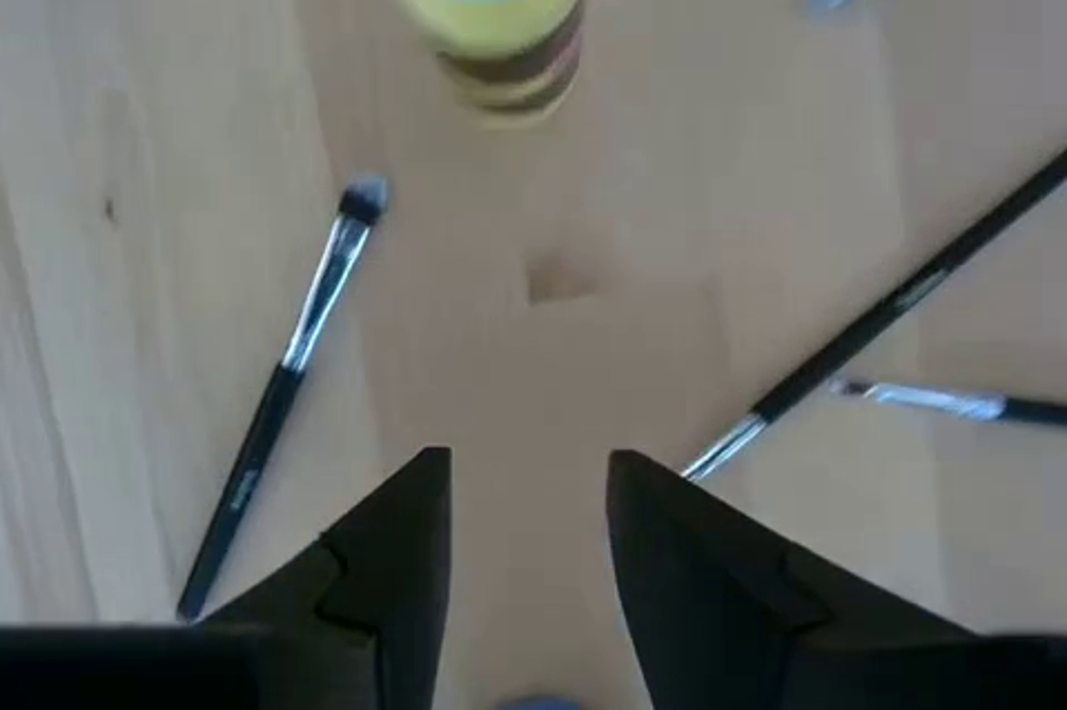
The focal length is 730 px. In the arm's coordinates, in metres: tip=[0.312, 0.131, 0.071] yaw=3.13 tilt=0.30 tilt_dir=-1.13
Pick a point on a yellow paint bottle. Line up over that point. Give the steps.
Yellow paint bottle: at (484, 16)
Where the gripper would land: (552, 400)
Gap right in the image ~ -0.009 m
Gap up in the image ~ 0.067 m
Image right, in the arm's axes = (cos(yaw), sin(yaw)) = (cos(3.13), sin(3.13)) = (-1.000, 0.012)
Image up, in the arm's axes = (-sin(yaw), cos(yaw)) = (-0.012, -1.000)
Move = gap right * image right + gap up * image up = -0.009 * (-1.000, 0.012) + 0.067 * (-0.012, -1.000) = (0.008, -0.067) m
Target = tip + move = (0.312, 0.131) + (0.008, -0.067) = (0.320, 0.064) m
Length of the move = sqrt(0.008**2 + (-0.067)**2) = 0.067 m
Lined up before the move (within 0.02 m)? 0.067 >= 0.02, so no
